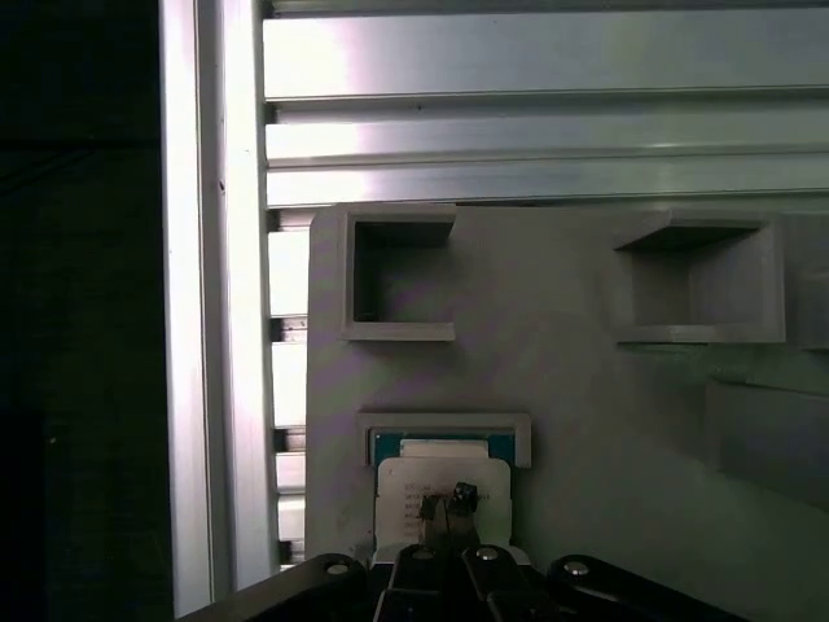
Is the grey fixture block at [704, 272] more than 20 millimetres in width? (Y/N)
Y.
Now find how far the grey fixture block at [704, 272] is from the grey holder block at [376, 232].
Around 111 millimetres.
